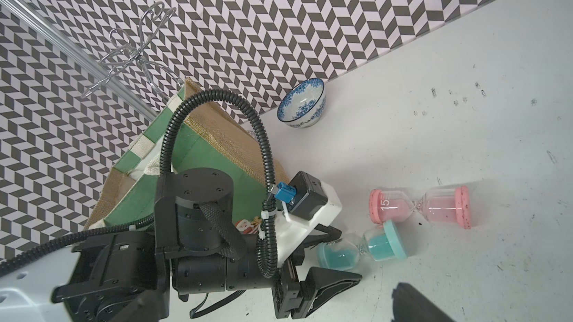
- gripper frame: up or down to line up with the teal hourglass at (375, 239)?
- Down.
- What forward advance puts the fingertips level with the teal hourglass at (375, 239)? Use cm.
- Approx. 14.8 cm.
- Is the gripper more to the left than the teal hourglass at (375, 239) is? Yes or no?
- Yes.
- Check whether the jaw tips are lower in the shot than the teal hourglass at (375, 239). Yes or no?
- Yes.
